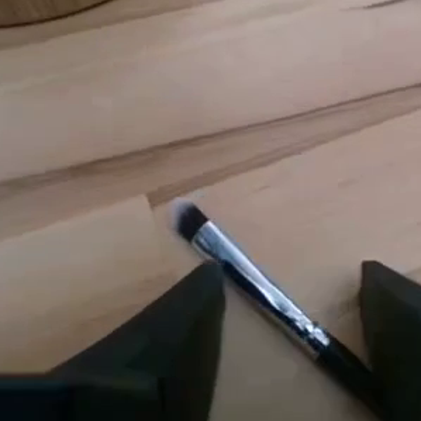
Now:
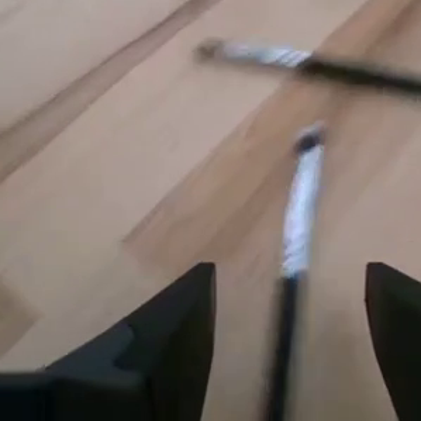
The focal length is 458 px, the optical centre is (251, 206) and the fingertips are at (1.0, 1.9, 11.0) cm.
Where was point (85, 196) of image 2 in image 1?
[297, 240]
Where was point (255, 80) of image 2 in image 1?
out of view
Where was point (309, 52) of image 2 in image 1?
out of view
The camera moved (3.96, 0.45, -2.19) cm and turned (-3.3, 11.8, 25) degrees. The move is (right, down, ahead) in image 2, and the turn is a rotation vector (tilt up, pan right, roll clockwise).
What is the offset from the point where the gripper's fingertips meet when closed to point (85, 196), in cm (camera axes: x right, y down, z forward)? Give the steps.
In image 1: (297, 240)
Lens distortion: small
Corrected for the turn = (297, 240) rotated by (3.3, -11.8, -25) degrees = (210, 212)
Shift in x = 210 − 85 = 125 px
Pixels from centre = 210 − 251 = -41 px
Depth = (focal length × move right − pixels from centre × move ahead) / shift = (458 × 3.96 − (-41) × (-2.19)) / 125 = (1813.68 − 89.79) / 125 = 1723.89 / 125 = 13.8 cm
Right of the camera = (x − centre x) × depth / focal length = (85 − 251) × 13.8 / 458 = -5.0 cm
Down from the camera = (y − centre y) × depth / focal length = (196 − 206) × 13.8 / 458 = -0.3 cm
From the fingertips = (right, down, depth) − fingertips = (-5.0, -0.3, 13.8) − (1.0, 1.9, 11.0) = (-6.0, -2.2, 2.8) cm
Between the fingers? no
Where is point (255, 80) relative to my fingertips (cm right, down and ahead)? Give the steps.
In image 1: out of view, so can't triangulate
Depth by eye ≈ 15.7 cm
Right of the camera = (x − centre x) × depth / focal length = (255 − 251) × 15.7 / 458 = 0.1 cm
Down from the camera = (y − centre y) × depth / focal length = (80 − 206) × 15.7 / 458 = -4.3 cm
From the fingertips = (right, down, depth) − fingertips = (0.1, -4.3, 15.7) − (1.0, 1.9, 11.0) = (-0.9, -6.2, 4.7) cm
Between the fingers? no
